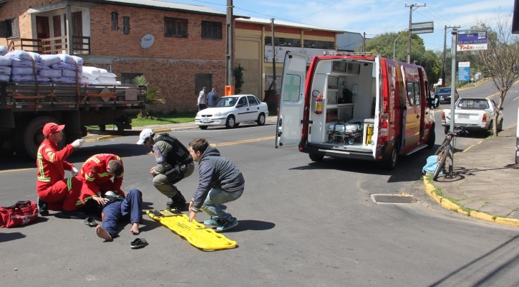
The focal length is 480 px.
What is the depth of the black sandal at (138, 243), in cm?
564.5
